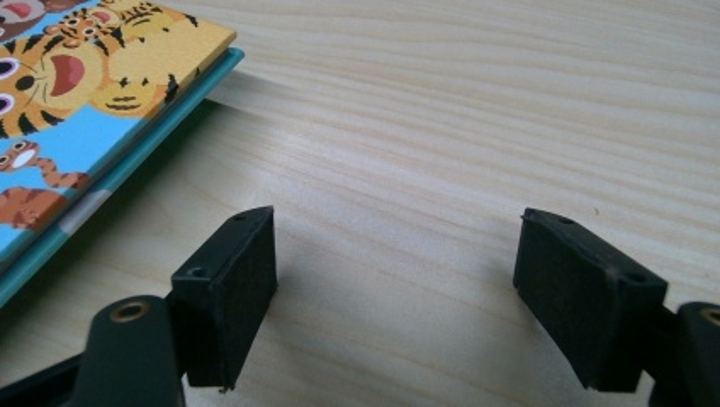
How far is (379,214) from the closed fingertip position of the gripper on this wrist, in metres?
0.006

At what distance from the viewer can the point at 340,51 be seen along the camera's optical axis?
155mm

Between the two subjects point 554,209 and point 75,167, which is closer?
point 75,167

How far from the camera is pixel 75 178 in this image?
8.6 cm

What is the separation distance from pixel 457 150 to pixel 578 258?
6.7 centimetres

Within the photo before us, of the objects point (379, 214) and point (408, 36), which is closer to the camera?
point (379, 214)

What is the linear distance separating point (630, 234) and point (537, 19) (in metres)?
0.109

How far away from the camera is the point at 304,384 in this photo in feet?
0.297

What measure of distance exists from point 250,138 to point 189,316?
0.267ft

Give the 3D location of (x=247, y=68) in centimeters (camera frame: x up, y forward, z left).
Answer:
(5.6, 15.0, 4.5)

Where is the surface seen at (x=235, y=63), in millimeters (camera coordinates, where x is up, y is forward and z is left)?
(47, 122, 41)

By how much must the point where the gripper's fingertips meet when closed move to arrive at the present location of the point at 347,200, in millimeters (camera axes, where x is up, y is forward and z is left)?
(9, 5, 13)

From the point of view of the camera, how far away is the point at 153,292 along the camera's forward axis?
103 mm

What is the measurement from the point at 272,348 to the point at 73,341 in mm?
53

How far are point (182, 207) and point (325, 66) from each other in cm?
7.9

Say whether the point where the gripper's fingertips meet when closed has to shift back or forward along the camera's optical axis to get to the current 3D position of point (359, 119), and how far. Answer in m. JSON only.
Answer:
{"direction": "forward", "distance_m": 0.023}

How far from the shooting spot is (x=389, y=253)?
108 mm

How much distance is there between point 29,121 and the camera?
3.72 inches

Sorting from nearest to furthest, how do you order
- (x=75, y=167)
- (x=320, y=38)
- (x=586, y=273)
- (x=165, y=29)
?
(x=586, y=273) → (x=75, y=167) → (x=165, y=29) → (x=320, y=38)

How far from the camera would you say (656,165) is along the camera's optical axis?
0.124m

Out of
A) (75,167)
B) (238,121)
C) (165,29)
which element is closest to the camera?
(75,167)

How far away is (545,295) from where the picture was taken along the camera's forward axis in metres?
0.078

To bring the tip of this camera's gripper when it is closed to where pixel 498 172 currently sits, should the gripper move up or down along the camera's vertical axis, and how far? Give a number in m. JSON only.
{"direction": "up", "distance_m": 0.019}

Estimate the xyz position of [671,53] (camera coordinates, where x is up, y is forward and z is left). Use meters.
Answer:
(0.063, 0.153, -0.131)

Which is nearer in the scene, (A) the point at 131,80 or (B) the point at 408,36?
(A) the point at 131,80

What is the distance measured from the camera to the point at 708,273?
0.104 metres
